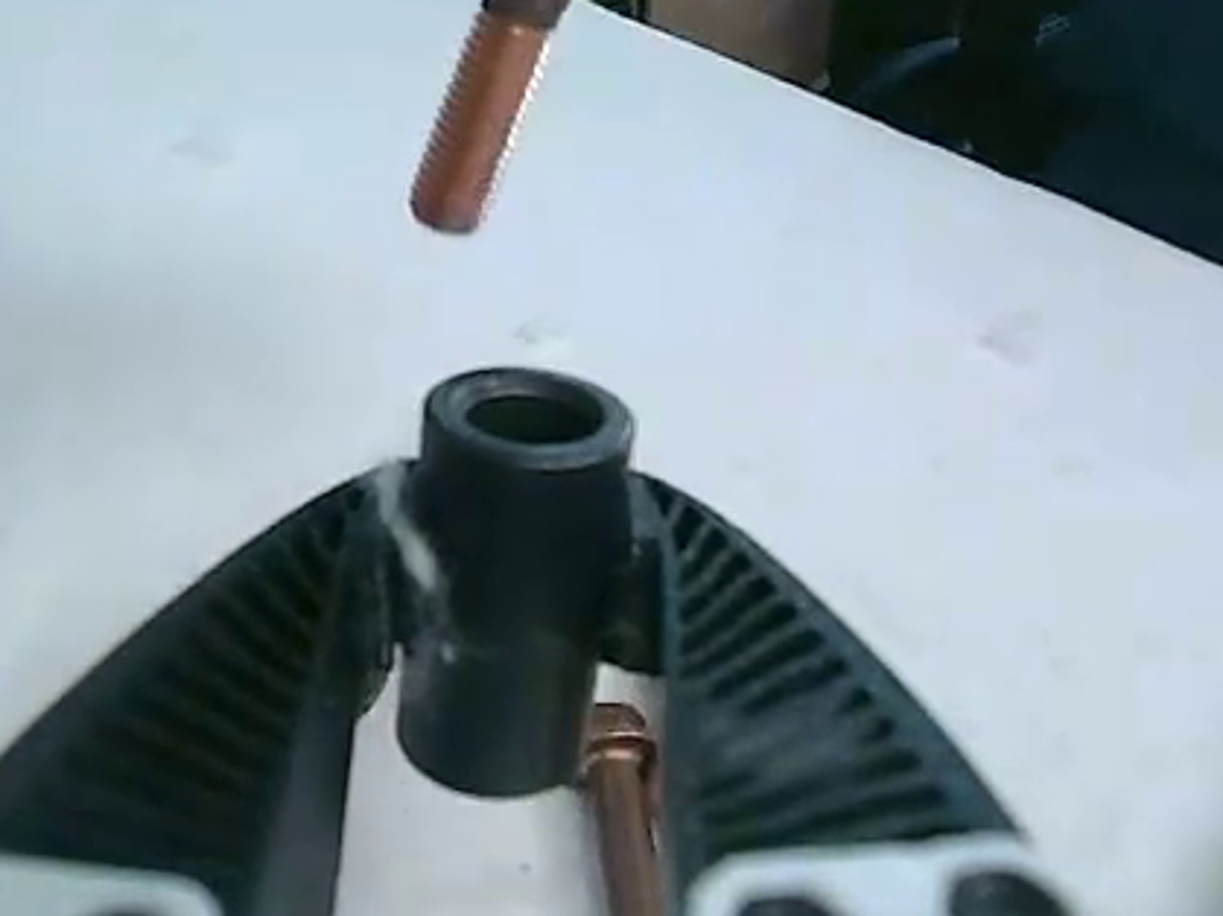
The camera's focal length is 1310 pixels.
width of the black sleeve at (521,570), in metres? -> Looks like 0.021 metres.
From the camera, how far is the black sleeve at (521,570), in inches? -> The black sleeve at (521,570) sits about 4.6 inches away.
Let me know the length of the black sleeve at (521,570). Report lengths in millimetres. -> It comes to about 40 millimetres.
